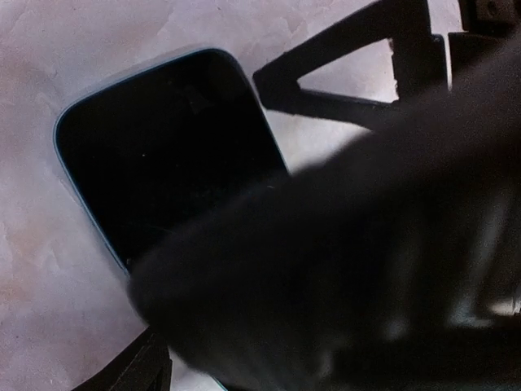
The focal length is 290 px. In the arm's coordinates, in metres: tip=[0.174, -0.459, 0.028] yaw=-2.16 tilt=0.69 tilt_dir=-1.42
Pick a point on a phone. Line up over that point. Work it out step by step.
Phone: pixel (158, 148)
Where the gripper would land: (237, 317)
Error right in the picture: about -0.029 m
Error up in the picture: about 0.068 m
Picture right, in the arm's axes = (cos(yaw), sin(yaw)) = (cos(-2.16), sin(-2.16)) = (-0.556, -0.831)
Picture up, in the arm's axes = (-sin(yaw), cos(yaw)) = (0.831, -0.556)
Move = error right * picture right + error up * picture up = -0.029 * (-0.556, -0.831) + 0.068 * (0.831, -0.556) = (0.073, -0.014) m
Goal = tip + move = (0.174, -0.459) + (0.073, -0.014) = (0.247, -0.473) m
Distance to move = sqrt(0.073^2 + (-0.014)^2) = 0.074 m
Already lined up (within 0.02 m)? 0.074 >= 0.02, so no
